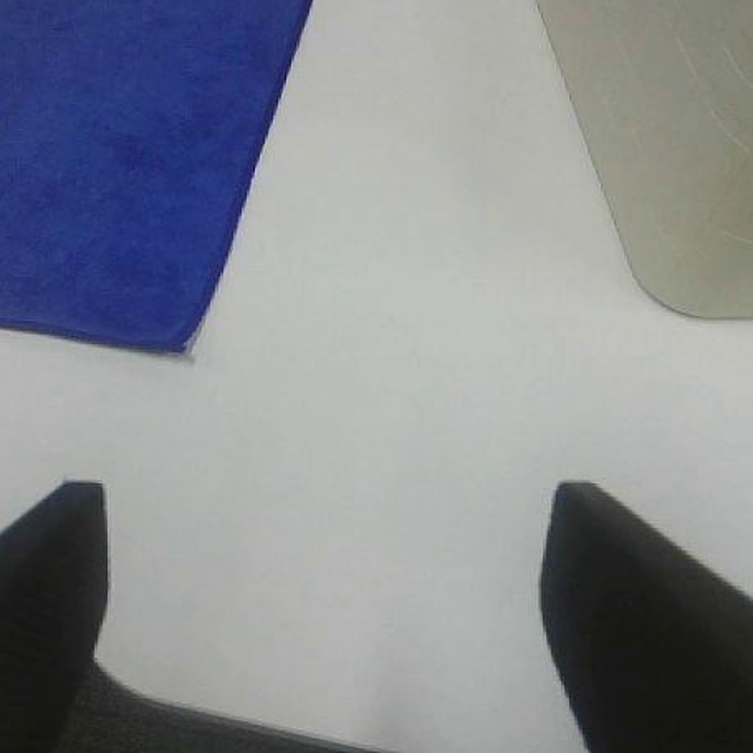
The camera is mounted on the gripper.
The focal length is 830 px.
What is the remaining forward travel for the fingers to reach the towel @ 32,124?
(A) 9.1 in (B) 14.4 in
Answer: B
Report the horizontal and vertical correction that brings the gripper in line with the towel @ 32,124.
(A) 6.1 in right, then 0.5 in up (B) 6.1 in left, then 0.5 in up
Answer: B
